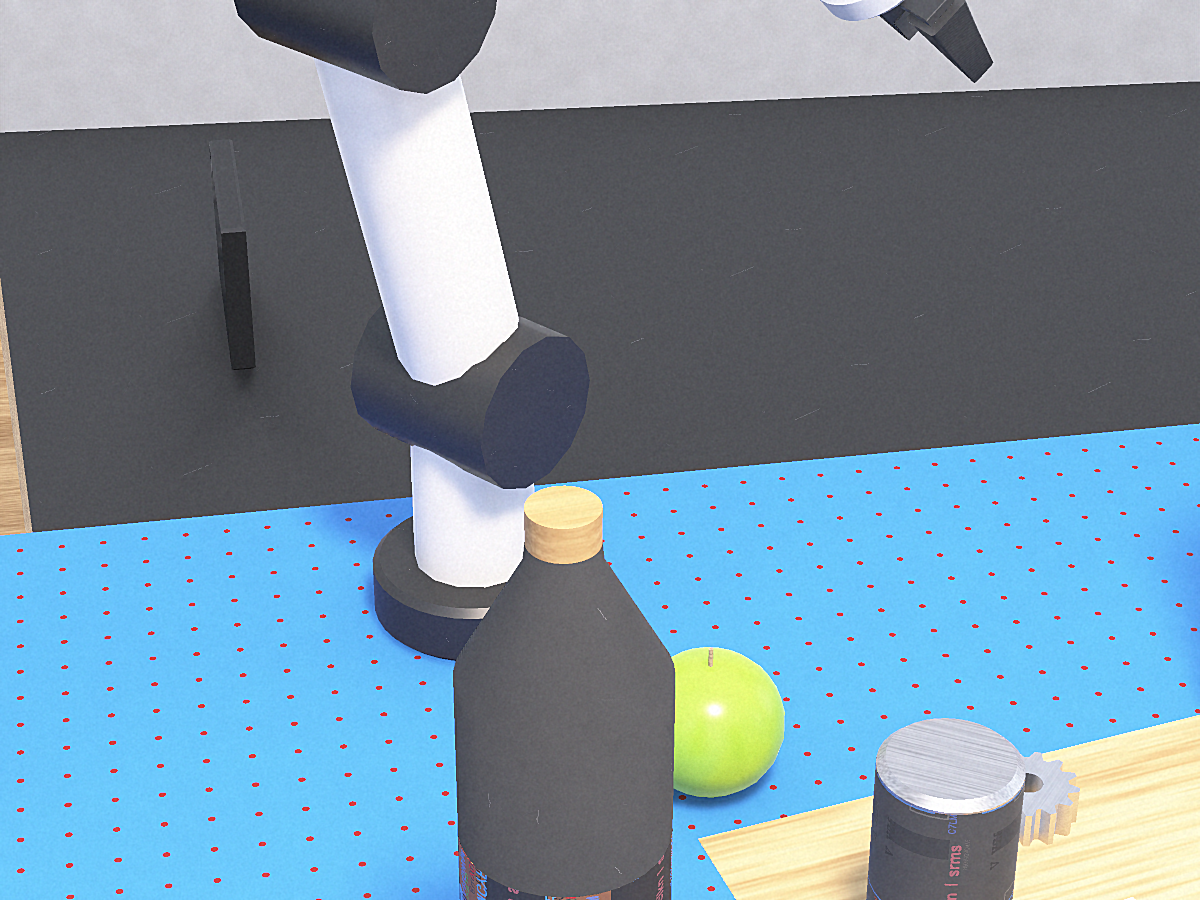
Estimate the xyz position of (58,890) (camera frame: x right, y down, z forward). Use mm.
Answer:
(-260, 212, 1345)

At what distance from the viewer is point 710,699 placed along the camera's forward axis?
4.485ft

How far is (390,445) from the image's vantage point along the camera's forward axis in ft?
11.164

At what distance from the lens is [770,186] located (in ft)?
13.108

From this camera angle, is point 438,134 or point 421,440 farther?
point 421,440

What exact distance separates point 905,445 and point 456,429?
2.029 meters

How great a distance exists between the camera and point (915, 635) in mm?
1523

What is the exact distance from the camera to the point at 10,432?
235.0cm

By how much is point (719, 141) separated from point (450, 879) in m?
2.855

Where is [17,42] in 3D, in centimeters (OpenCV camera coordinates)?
(-84.6, -59.2, 406.7)

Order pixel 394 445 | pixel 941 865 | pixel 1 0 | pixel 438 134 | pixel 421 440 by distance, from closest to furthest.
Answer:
1. pixel 941 865
2. pixel 438 134
3. pixel 421 440
4. pixel 394 445
5. pixel 1 0

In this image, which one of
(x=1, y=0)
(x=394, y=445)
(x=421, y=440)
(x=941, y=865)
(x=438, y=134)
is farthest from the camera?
(x=1, y=0)

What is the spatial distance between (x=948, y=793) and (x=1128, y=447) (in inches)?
20.55

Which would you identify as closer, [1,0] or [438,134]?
[438,134]

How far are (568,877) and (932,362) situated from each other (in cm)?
252.5

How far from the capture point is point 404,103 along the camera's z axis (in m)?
1.308

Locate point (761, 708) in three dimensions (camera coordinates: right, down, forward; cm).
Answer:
(7.9, 12.7, 137.4)

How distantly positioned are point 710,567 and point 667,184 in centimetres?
246.2

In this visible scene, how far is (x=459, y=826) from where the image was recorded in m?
1.133

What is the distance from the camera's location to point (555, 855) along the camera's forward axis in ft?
3.603

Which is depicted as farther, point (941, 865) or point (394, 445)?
point (394, 445)

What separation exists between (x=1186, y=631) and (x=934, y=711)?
162mm

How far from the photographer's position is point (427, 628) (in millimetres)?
1492
